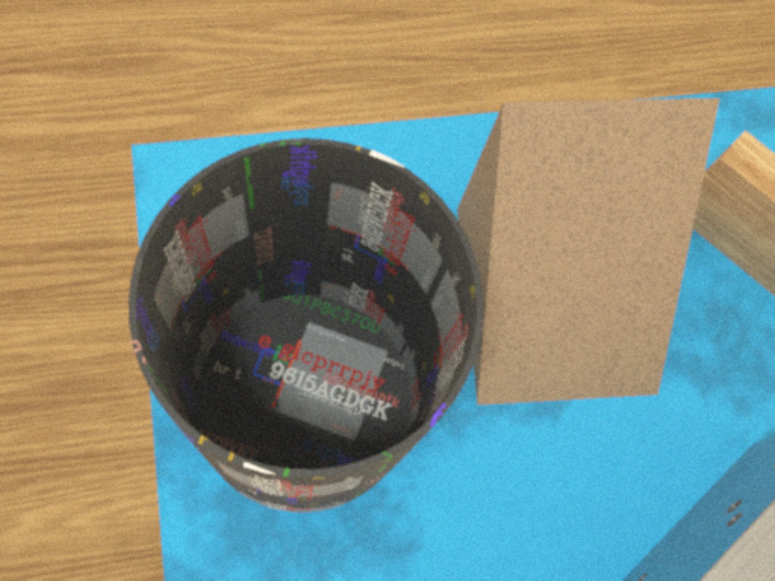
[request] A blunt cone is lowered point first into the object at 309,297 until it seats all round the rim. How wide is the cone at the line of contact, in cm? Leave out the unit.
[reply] 11
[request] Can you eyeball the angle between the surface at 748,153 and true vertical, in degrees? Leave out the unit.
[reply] 90
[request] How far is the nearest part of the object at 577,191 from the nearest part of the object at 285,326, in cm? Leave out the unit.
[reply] 3
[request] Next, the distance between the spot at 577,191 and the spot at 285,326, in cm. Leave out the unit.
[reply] 16
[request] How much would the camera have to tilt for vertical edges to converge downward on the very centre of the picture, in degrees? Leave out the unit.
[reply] 18
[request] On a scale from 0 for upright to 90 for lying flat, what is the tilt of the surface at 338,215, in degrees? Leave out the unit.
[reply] 0
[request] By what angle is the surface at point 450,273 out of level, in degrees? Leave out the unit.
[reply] 90
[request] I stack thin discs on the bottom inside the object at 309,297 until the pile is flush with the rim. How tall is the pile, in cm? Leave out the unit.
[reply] 17
